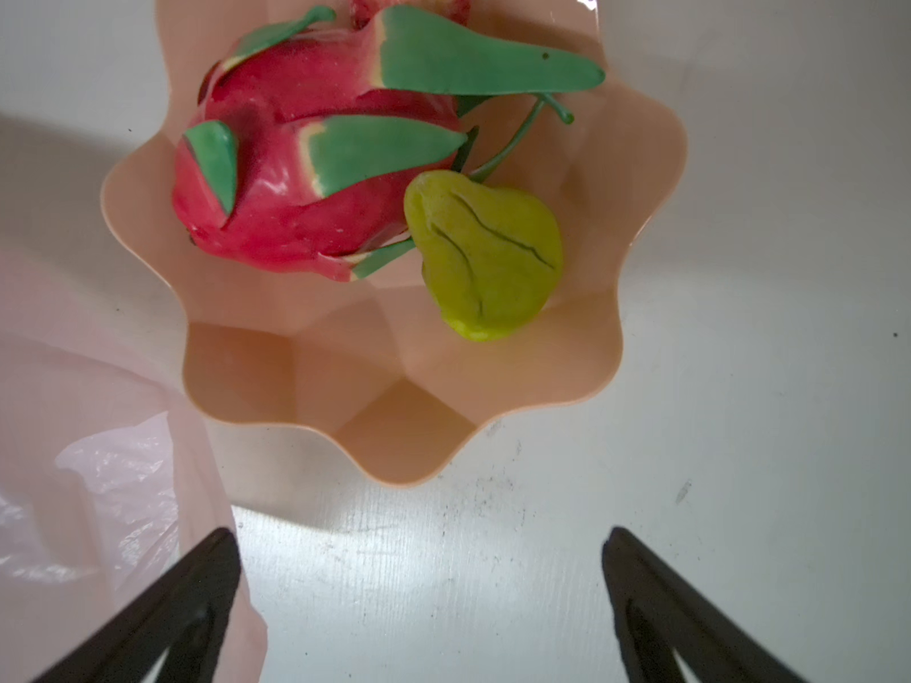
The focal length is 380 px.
**Making a two-panel strip of the fat dragon fruit at (296,194) and the little green pear at (485,254) arranged as they are in the photo, which panel goes on the left, the fat dragon fruit at (296,194) or the little green pear at (485,254)?**
the fat dragon fruit

**If the little green pear at (485,254) drifted to the right in the image and the fat dragon fruit at (296,194) didn't move, would the two get closer horizontally?**
no

